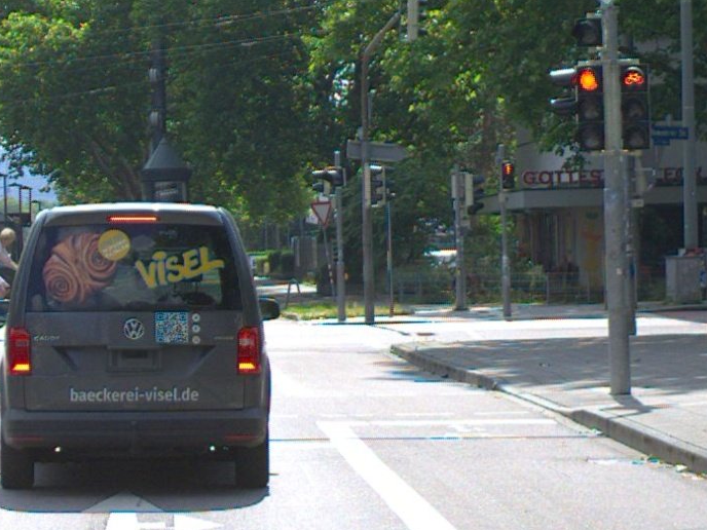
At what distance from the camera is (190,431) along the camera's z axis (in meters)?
21.9

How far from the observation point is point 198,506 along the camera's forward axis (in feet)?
69.6

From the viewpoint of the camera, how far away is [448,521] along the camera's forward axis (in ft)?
65.2

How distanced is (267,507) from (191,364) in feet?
4.15

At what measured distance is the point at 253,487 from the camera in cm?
2305

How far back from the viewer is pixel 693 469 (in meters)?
24.7

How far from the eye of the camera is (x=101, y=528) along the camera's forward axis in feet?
63.8

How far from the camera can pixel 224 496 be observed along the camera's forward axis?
22.1 m

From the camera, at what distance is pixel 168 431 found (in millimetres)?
21858

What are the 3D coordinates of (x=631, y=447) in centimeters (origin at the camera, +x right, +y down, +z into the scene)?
(216, 141, 2750)

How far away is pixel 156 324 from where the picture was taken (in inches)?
864

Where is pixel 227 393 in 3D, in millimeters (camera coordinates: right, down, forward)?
(-783, 799, 21952)

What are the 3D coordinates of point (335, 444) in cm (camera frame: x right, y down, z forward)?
(-14, 142, 2797)
